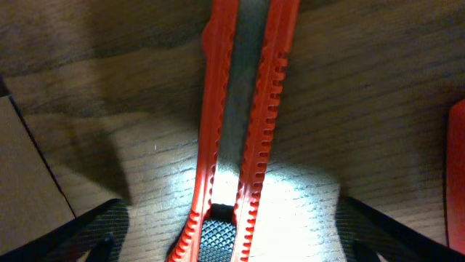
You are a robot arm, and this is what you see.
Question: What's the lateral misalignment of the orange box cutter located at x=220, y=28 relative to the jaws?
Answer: Left: 3 mm.

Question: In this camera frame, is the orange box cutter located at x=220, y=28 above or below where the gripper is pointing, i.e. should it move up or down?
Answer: Up.

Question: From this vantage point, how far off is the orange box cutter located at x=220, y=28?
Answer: Approx. 72 mm.

